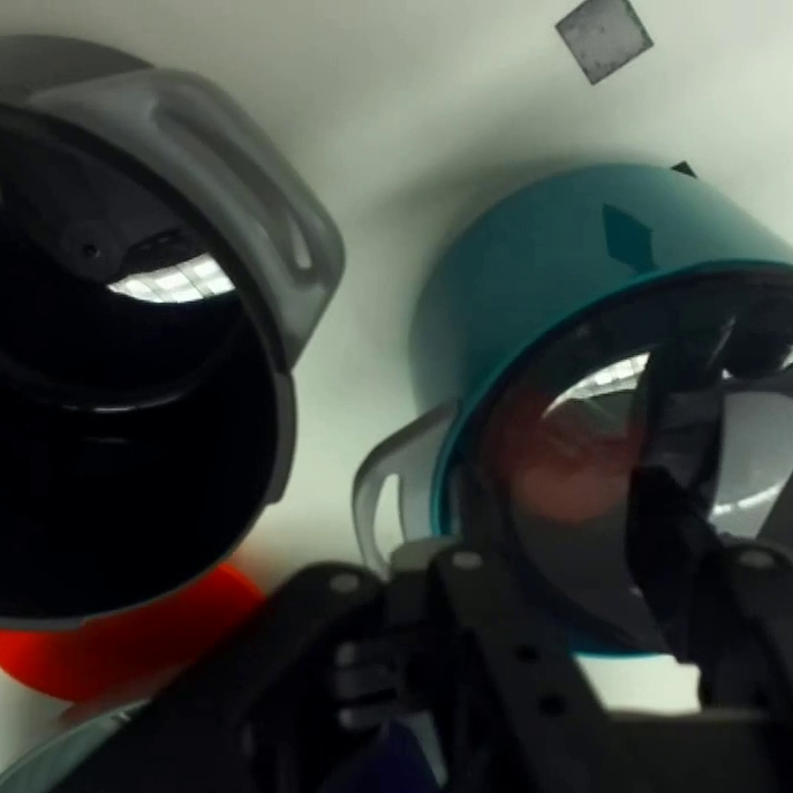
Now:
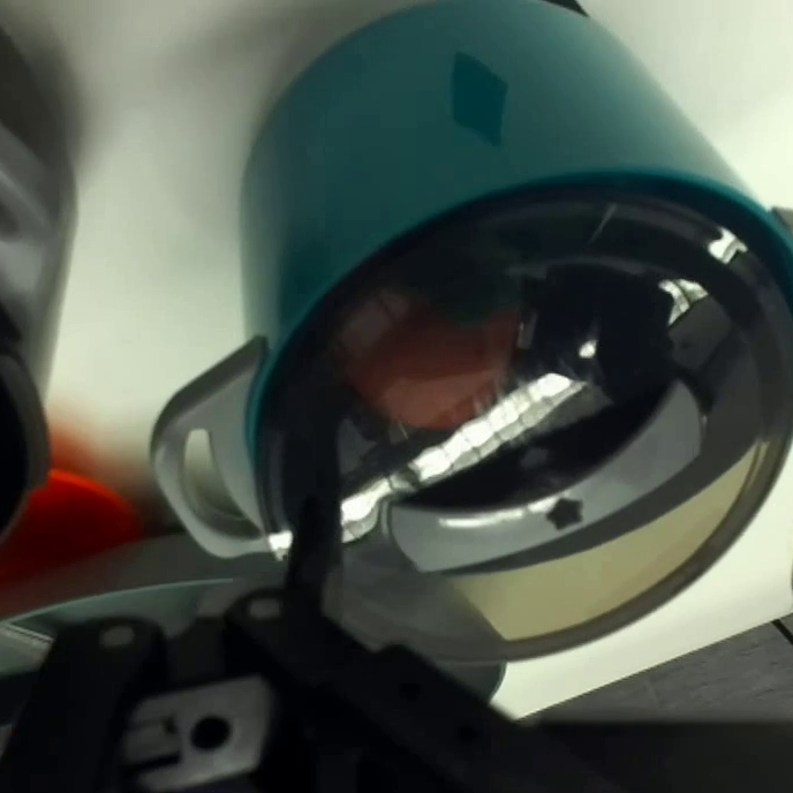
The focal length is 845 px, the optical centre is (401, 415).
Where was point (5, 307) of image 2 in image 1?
[282, 341]
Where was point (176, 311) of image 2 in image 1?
[338, 418]
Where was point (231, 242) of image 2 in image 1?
[394, 358]
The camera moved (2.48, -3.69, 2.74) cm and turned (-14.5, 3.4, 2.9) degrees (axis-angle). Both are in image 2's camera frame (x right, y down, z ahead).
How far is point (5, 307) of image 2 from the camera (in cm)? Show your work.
Same point in image 1: (282, 341)
Lens distortion: small
Without the rotation = (282, 341) rotated by (14.5, -3.4, -2.9) degrees = (212, 122)
Shift in x = 212 - 5 = 207 px
Pixels from centre = 212 - 401 = -189 px
Depth = (focal length · move right - pixels from centre · move ahead) / shift = (845 · 2.48 - (-189) · 2.74) / 207 = (2095.6 - (-517.86)) / 207 = 2613.46 / 207 = 12.6 cm
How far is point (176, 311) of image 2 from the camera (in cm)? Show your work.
Same point in image 1: (338, 418)
Lens distortion: small
Without the rotation = (338, 418) rotated by (14.5, -3.4, -2.9) degrees = (279, 204)
Shift in y = 204 - 311 = -107 px
Pixels from centre = 204 - 415 = -211 px
Depth = (focal length · move down - pixels from centre · move ahead) / shift = (845 · (-3.69) - (-211) · 2.74) / (-107) = (-3118.05 - (-578.14)) / (-107) = -2539.91 / (-107) = 23.7 cm
